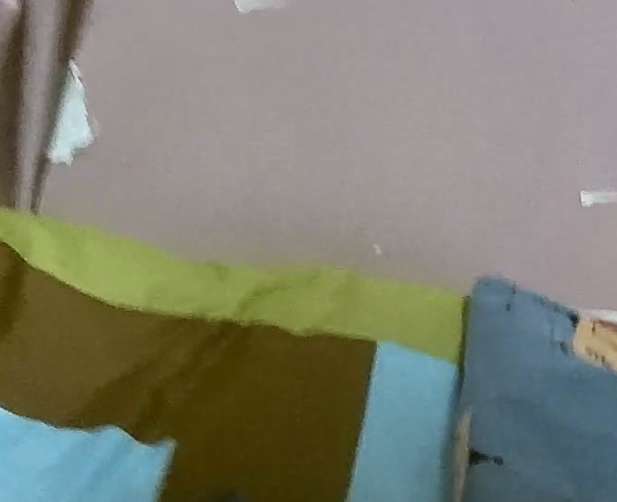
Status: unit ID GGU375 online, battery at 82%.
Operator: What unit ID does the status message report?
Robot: GGU375
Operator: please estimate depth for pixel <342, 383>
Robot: 0.296m
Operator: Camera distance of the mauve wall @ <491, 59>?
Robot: 0.348m
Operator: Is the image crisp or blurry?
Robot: Blurry and soft
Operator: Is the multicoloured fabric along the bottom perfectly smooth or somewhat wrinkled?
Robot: It is somewhat wrinkled.
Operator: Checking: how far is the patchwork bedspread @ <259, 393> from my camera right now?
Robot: 0.293m
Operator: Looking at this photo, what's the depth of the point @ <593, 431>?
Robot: 0.242m
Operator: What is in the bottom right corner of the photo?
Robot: It is a piece of blue cloth-like material with dark marks and an orange-tan patch on it.
